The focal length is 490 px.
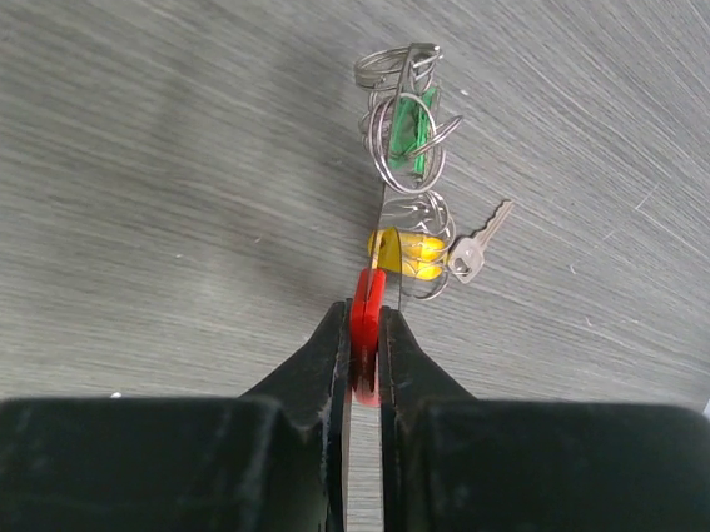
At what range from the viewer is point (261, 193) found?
0.660ft

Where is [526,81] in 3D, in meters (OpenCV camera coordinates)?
(0.090, -0.097, 0.252)

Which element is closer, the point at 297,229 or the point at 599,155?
the point at 297,229

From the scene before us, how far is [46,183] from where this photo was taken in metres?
0.166

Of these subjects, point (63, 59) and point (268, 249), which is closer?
point (63, 59)

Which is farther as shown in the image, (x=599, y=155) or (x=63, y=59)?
(x=599, y=155)

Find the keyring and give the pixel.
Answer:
[370, 289]

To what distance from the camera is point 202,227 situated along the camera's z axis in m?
0.193

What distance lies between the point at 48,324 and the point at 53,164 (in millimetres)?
57

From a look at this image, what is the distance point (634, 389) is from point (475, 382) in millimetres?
186

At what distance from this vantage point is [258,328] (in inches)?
8.51

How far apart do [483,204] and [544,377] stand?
13.9 centimetres

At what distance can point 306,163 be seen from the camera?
0.207 metres

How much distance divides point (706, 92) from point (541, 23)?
0.175 meters

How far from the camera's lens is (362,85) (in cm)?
20.5

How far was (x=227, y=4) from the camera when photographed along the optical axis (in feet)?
0.580

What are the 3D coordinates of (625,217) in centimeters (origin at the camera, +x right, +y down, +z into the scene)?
(18.4, -3.3, 32.4)

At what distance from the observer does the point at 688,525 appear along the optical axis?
29mm

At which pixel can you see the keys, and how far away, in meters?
[408, 252], 0.227 meters
